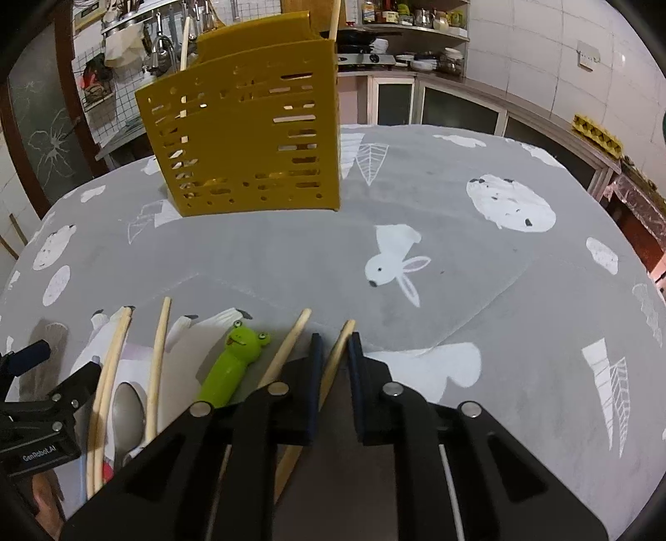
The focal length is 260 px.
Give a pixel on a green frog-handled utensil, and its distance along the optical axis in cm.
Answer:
(234, 366), 11.1 cm

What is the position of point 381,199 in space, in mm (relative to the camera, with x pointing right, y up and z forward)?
(39, 60, 202)

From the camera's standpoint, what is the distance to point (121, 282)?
15.9 centimetres

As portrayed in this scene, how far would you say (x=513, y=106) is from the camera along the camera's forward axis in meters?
0.693

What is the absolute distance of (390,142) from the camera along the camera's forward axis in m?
0.268

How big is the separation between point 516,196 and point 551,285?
11.7 centimetres

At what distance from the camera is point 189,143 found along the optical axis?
0.507 feet

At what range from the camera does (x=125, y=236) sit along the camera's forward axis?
19.6cm

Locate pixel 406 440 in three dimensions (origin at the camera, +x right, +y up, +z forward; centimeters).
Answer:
(1.8, -4.2, 5.3)

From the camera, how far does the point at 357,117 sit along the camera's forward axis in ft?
3.759

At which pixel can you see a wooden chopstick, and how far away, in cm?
(339, 354), 12.2 cm

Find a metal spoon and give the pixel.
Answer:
(126, 409)

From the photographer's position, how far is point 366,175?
0.745 ft

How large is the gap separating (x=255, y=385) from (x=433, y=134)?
34.5 cm

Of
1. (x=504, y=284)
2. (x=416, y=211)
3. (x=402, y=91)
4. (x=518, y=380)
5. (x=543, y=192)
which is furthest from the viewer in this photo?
(x=402, y=91)

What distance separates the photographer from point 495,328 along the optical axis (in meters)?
0.126

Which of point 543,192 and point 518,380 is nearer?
point 518,380

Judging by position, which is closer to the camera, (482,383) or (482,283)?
(482,383)

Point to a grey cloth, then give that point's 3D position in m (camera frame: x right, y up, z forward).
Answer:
[478,271], at (0.097, 0.001, 0.152)

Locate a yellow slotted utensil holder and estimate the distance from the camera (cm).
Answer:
(246, 137), 15.5 cm

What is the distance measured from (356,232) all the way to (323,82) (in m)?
0.106

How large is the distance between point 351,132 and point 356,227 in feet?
0.585
